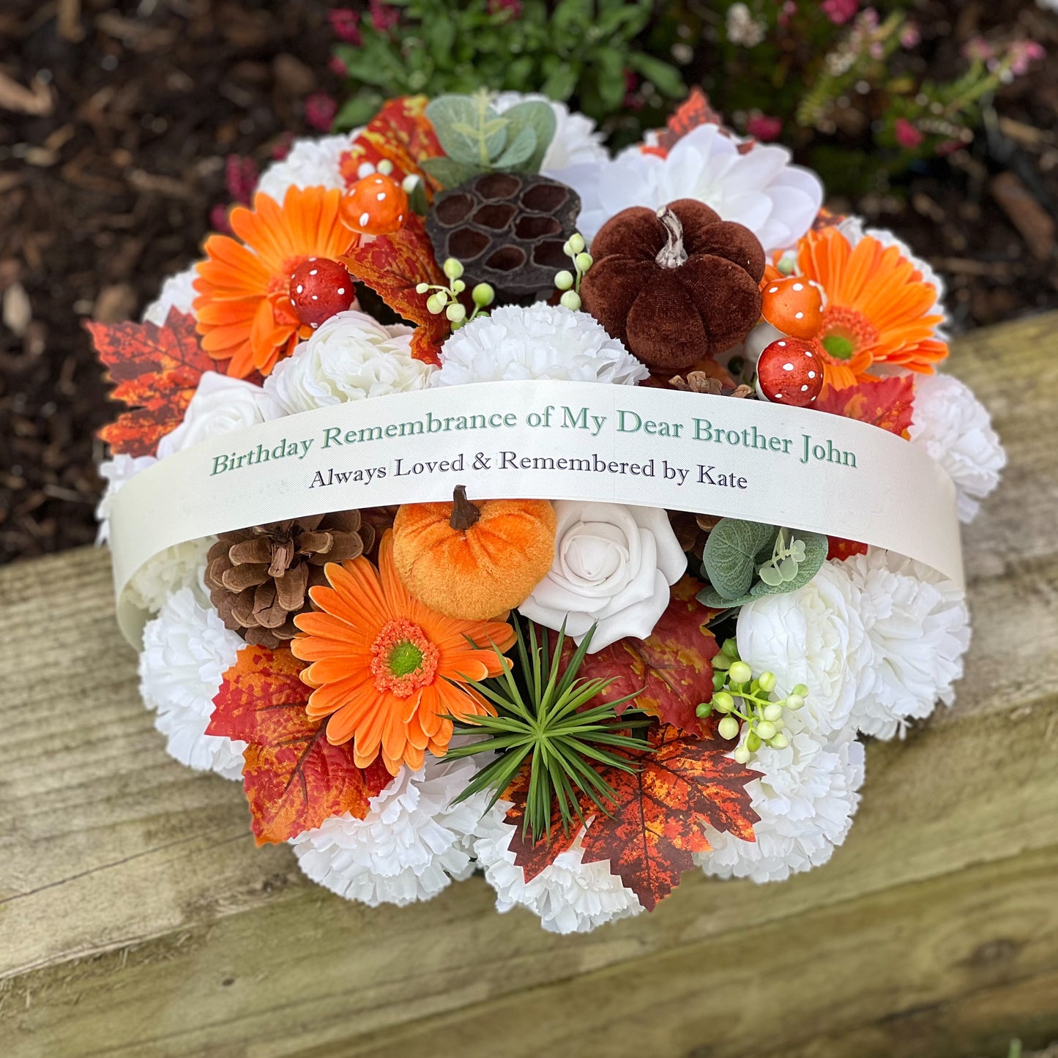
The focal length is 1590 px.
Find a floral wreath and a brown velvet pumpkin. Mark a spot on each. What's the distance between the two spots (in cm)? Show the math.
Floral wreath: at (539, 606), depth ≈ 61.1 cm
Brown velvet pumpkin: at (674, 282), depth ≈ 62.3 cm
Offset in the image plane ≈ 13.7 cm
Depth offset = 62.3 − 61.1 = 1.2 cm
Straight-line distance = √(offset in the image plane² + depth offset²) = √(13.7² + 1.2²) = 13.8 cm
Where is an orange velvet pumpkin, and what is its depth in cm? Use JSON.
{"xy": [474, 553], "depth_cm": 59.3}
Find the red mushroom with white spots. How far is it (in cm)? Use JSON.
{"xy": [789, 373], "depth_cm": 62.1}
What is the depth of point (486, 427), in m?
0.61
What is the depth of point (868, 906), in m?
0.81
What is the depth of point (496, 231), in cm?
65.6
